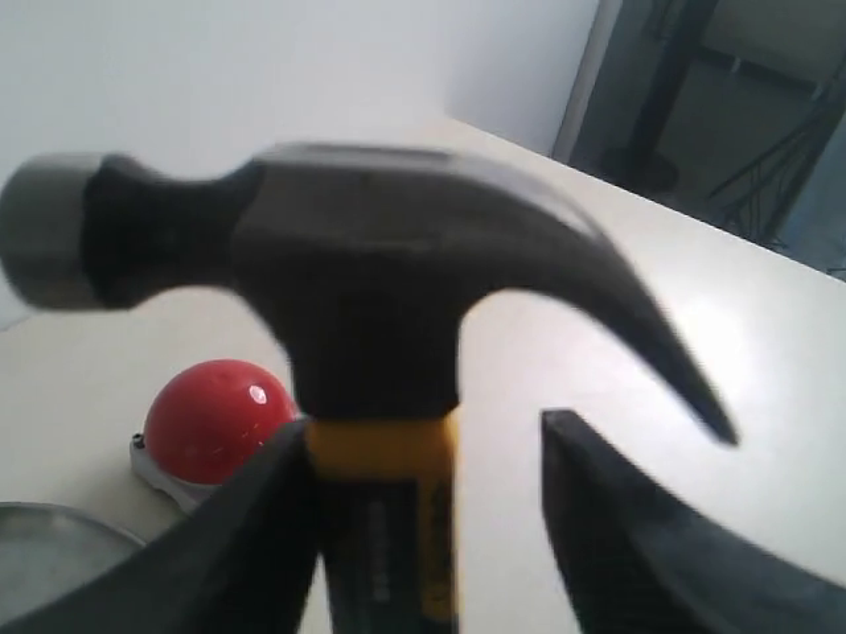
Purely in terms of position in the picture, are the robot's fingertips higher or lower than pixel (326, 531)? higher
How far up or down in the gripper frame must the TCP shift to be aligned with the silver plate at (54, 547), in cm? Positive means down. 19.2
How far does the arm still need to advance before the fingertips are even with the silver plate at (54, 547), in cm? 19.1
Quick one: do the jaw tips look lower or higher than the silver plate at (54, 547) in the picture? higher
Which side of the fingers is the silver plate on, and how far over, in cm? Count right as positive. -20.6
